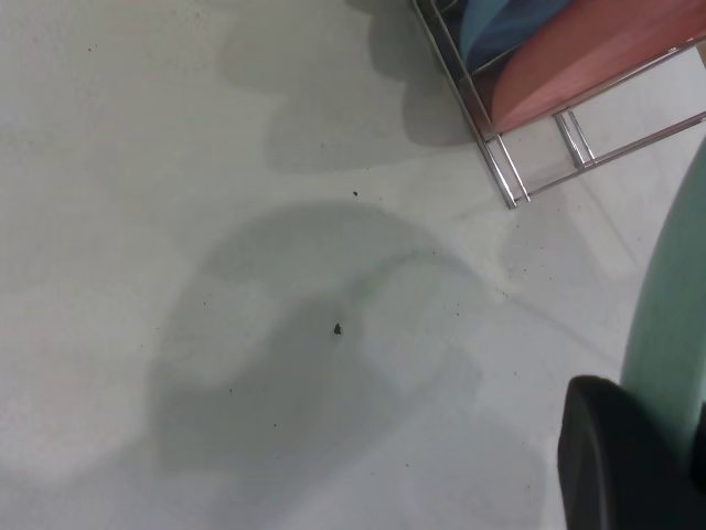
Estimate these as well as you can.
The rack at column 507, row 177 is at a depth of 0.374m.
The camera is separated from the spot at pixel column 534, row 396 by 0.349m.
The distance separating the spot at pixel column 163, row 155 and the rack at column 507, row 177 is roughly 0.199m.
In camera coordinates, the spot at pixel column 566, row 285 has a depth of 0.388m.
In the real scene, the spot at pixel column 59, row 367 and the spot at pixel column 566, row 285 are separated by 0.277m, point to point.
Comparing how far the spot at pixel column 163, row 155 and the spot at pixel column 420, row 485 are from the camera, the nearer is the spot at pixel column 163, row 155.
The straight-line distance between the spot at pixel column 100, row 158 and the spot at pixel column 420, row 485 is 0.182m.
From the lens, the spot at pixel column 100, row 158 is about 0.233m away.
